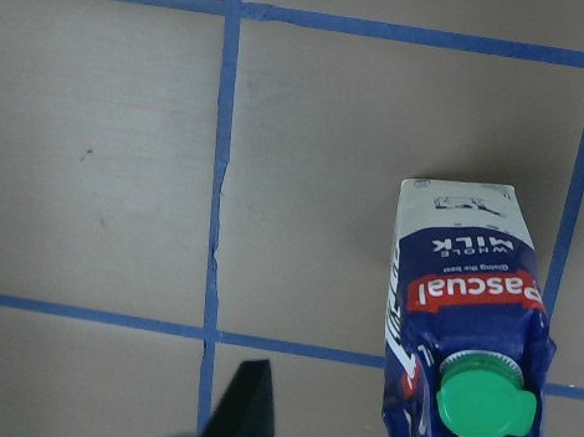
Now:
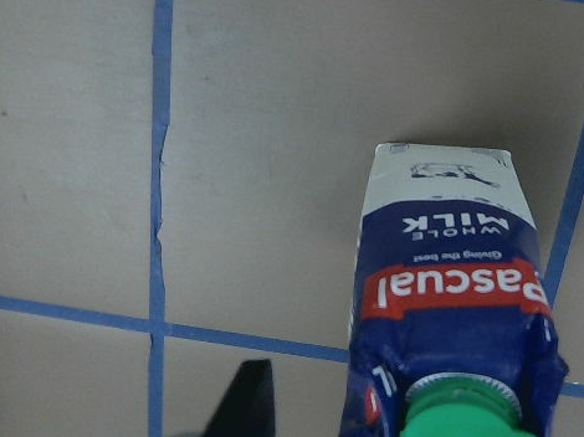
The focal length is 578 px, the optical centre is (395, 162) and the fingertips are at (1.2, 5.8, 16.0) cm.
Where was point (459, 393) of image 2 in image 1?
[479, 364]
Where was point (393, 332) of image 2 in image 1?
[431, 321]
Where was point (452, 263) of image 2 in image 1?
[472, 273]
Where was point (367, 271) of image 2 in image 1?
[407, 279]
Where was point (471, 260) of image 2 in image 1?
[486, 270]
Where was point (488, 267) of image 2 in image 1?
[499, 276]
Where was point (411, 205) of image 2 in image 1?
[438, 230]
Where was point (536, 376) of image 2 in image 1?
[533, 353]
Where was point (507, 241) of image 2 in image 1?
[512, 258]
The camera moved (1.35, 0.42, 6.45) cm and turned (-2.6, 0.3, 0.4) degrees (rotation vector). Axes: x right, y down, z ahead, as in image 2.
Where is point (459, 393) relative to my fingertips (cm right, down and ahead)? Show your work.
Same point in image 1: (479, 364)
Lens distortion: small
Without the rotation = (479, 364) rotated by (2.6, -0.3, -0.4) degrees = (476, 334)
Shift in y = 334 - 393 = -59 px
Pixels from centre = 334 - 162 = 172 px
Depth = (focal length · move down - pixels from centre · move ahead) / shift = (578 · 0.42 - 172 · 6.45) / (-59) = (242.76 - 1109.4) / (-59) = -866.64 / (-59) = 14.7 cm
Right of the camera = (x - centre x) · depth / focal length = (459 - 395) · 14.7 / 578 = 1.6 cm
Down from the camera = (y - centre y) · depth / focal length = (393 - 162) · 14.7 / 578 = 5.9 cm
Offset = (right, down, depth) - fingertips = (1.6, 5.9, 14.7) - (1.2, 5.8, 16.0) = (0.4, 0.1, -1.3) cm
Between the fingers? yes
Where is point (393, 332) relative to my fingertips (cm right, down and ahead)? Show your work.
Same point in image 1: (431, 321)
Lens distortion: small
Without the rotation = (431, 321) rotated by (2.6, -0.3, -0.4) degrees = (429, 293)
Shift in y = 293 - 332 = -39 px
Pixels from centre = 293 - 162 = 131 px
Depth = (focal length · move down - pixels from centre · move ahead) / shift = (578 · 0.42 - 131 · 6.45) / (-39) = (242.76 - 844.95) / (-39) = -602.19 / (-39) = 15.4 cm
Right of the camera = (x - centre x) · depth / focal length = (393 - 395) · 15.4 / 578 = -0.1 cm
Down from the camera = (y - centre y) · depth / focal length = (332 - 162) · 15.4 / 578 = 4.5 cm
Offset = (right, down, depth) - fingertips = (-0.1, 4.5, 15.4) - (1.2, 5.8, 16.0) = (-1.3, -1.3, -0.6) cm
Between the fingers? maybe
